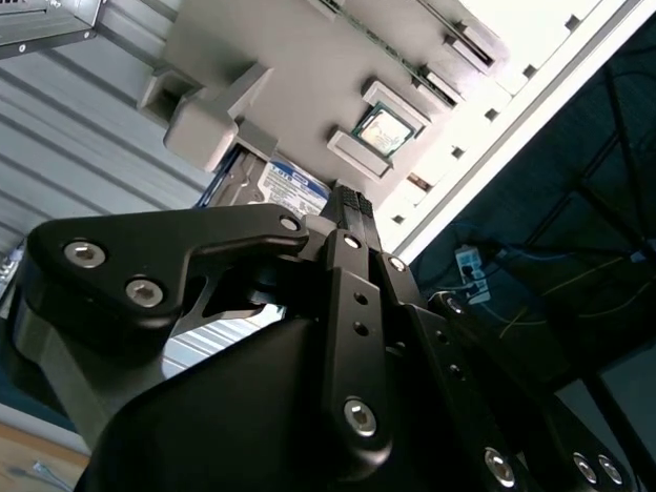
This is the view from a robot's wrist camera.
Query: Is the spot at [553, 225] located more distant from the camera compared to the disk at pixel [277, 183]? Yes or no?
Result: yes
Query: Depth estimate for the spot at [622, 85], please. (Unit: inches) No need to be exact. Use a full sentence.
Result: The camera sees the spot at [622, 85] at a depth of 41 in.
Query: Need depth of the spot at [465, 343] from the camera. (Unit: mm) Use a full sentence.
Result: The spot at [465, 343] sits 107 mm from the camera.
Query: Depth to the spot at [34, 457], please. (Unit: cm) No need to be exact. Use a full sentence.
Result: Relative to the camera, the spot at [34, 457] sits at a depth of 67 cm.
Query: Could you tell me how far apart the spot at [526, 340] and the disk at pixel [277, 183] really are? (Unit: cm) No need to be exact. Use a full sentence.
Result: The direct distance between the spot at [526, 340] and the disk at pixel [277, 183] works out to 150 cm.
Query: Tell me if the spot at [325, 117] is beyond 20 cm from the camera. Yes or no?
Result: yes
